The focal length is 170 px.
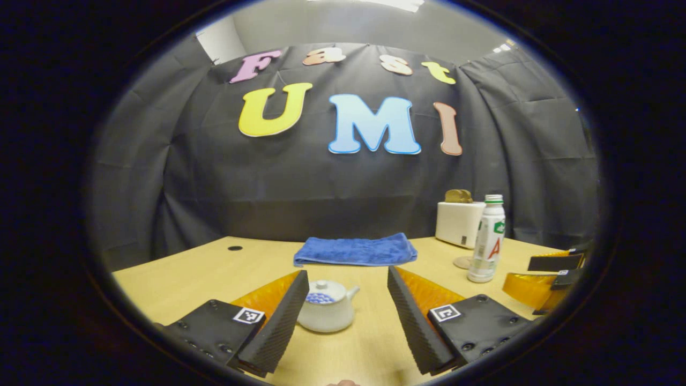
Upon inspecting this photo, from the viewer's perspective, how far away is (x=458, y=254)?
41.0 cm

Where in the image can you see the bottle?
(487,241)

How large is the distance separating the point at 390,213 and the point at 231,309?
0.627m

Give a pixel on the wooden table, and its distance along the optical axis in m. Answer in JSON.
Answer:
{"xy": [214, 273], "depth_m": 0.299}

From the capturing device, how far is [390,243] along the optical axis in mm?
514

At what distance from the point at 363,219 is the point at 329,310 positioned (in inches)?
19.15

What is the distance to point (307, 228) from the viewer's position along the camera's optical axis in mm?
640

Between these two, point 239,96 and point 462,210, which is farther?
point 239,96

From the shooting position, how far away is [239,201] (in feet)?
2.077

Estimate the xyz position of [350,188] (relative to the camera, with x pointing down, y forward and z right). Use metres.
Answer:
(-0.041, 0.633, 0.027)

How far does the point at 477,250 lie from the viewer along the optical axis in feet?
0.804

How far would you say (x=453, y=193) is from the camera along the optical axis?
0.544m

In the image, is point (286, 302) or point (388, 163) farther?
point (388, 163)

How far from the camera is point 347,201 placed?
633 mm

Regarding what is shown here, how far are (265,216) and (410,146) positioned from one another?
0.672 meters

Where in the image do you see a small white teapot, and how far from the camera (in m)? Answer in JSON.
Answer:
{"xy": [327, 306], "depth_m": 0.160}

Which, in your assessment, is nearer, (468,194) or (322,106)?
(468,194)

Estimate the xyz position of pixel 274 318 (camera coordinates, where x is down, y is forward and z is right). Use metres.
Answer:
(0.073, 0.064, -0.036)

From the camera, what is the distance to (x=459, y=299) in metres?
0.069

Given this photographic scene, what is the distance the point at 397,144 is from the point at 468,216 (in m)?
0.410

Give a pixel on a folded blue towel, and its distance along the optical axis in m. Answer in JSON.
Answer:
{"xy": [355, 251], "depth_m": 0.467}
